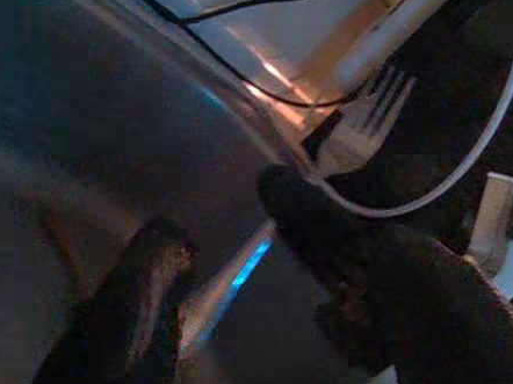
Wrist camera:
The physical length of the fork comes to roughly 13 cm.
